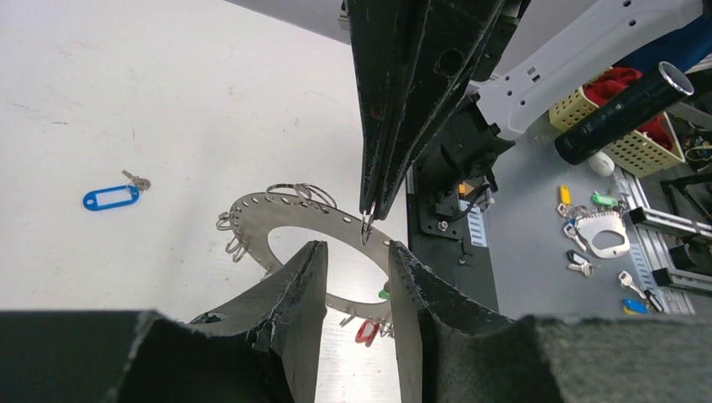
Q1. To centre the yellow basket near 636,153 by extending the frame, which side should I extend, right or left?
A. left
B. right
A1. B

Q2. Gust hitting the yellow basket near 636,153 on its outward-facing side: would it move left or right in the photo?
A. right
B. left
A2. B

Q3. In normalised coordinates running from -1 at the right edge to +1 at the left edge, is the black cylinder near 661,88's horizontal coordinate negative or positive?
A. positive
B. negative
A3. B

